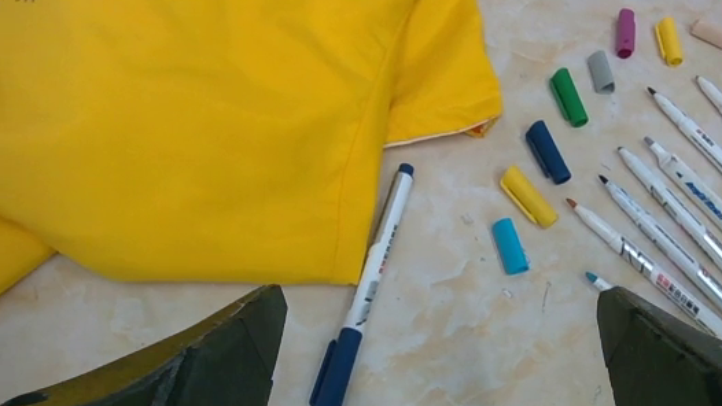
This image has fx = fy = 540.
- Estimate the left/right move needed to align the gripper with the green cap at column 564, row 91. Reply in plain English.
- 8.0 cm to the right, more or less.
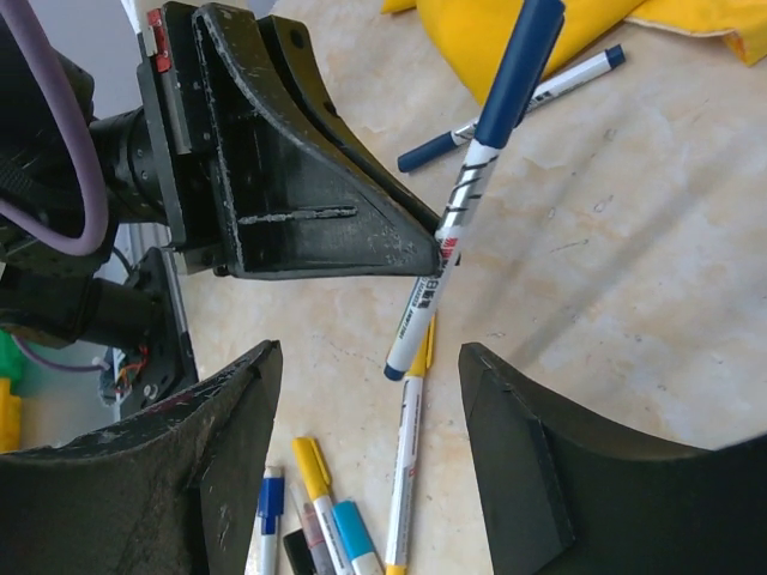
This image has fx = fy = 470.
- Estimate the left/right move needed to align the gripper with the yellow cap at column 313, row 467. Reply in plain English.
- 3.8 cm to the left, more or less.
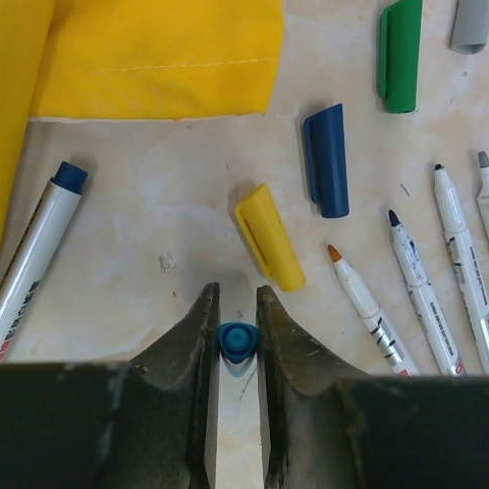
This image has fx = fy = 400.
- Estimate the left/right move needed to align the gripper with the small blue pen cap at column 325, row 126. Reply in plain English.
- 3.0 cm to the right, more or less.
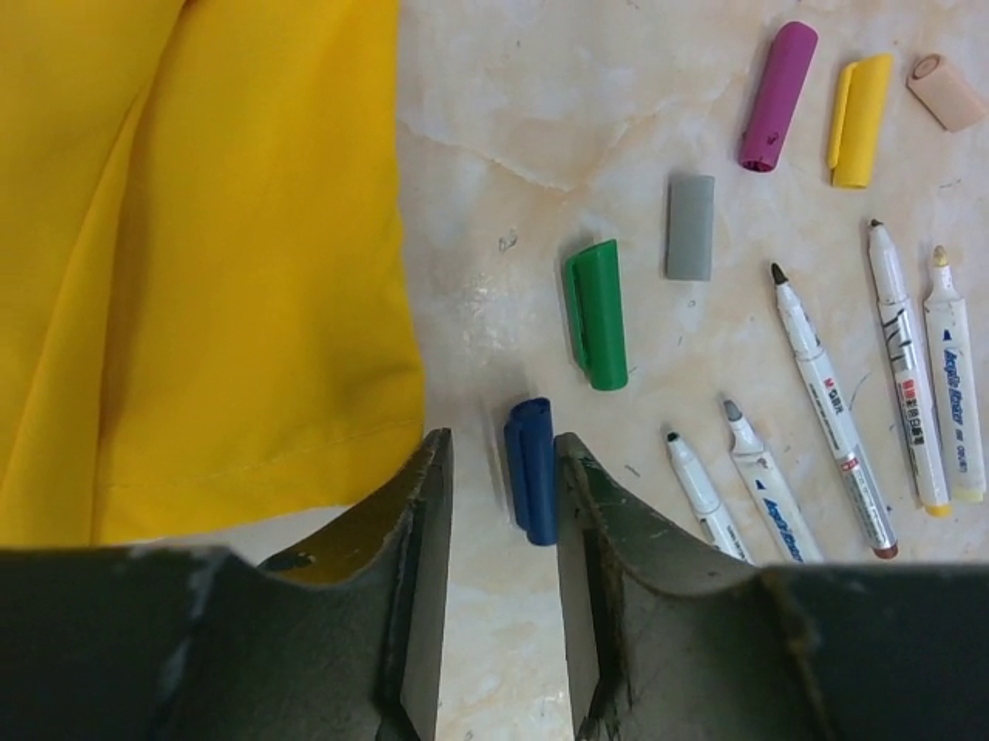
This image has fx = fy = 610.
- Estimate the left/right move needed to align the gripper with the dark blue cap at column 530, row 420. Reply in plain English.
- 0.7 cm to the right, more or less.
